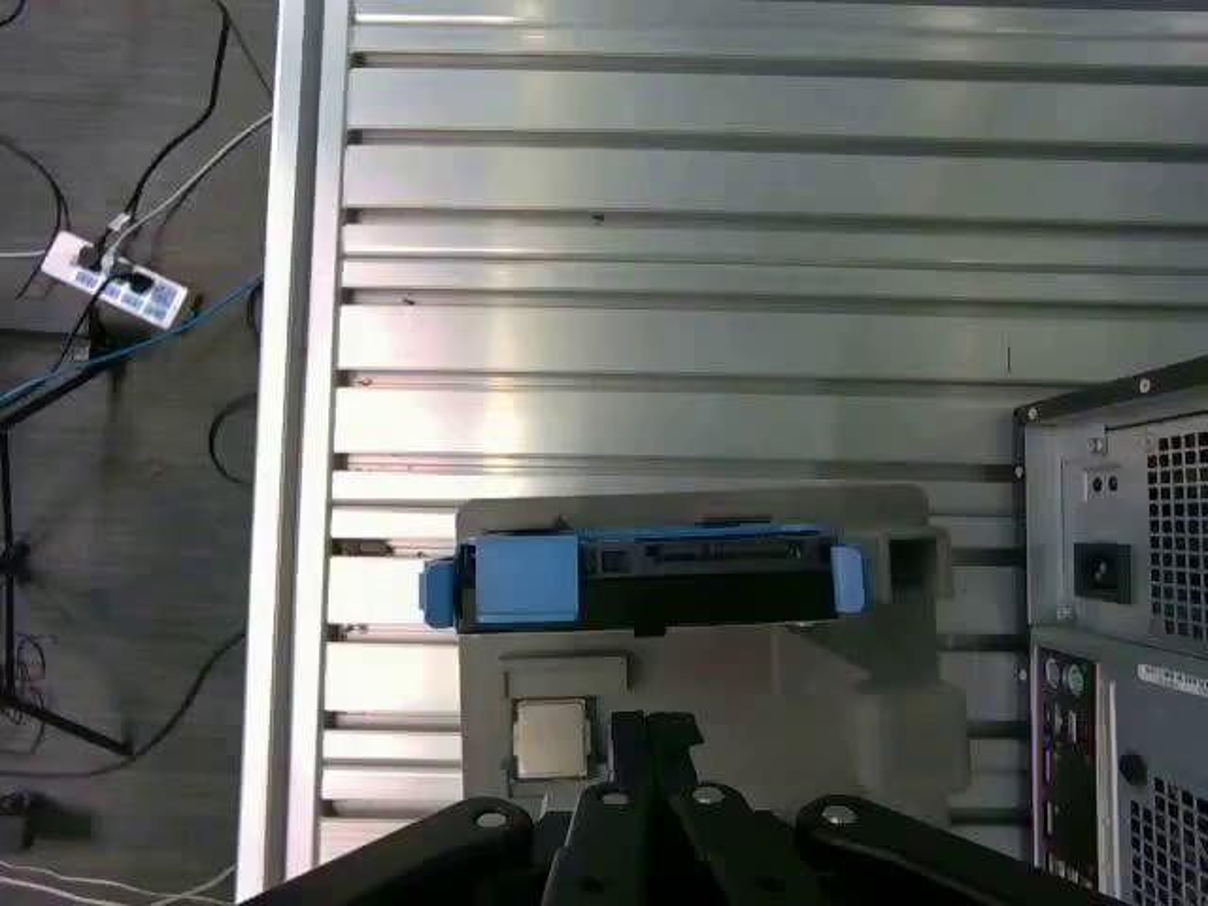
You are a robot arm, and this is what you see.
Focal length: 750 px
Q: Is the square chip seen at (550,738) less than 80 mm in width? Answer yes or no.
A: yes
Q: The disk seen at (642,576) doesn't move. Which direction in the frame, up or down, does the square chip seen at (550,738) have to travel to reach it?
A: up
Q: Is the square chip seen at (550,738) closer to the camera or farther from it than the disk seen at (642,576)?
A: farther
